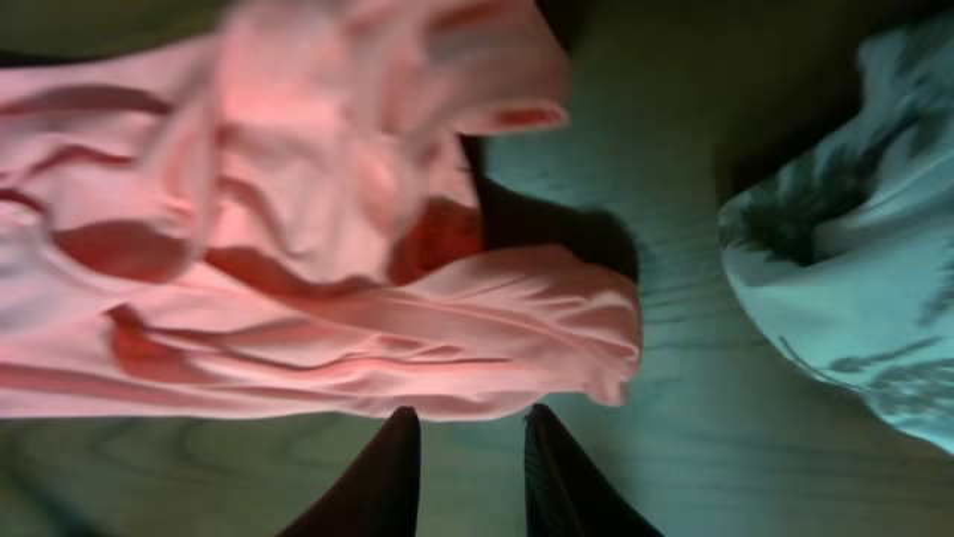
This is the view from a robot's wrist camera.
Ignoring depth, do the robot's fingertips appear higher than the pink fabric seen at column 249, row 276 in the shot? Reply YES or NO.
NO
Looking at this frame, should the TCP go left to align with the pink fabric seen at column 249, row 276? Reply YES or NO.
YES
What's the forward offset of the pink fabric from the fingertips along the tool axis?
0.130 m
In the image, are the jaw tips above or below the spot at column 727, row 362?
below
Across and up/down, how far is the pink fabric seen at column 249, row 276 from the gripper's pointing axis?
left 0.105 m, then down 0.026 m
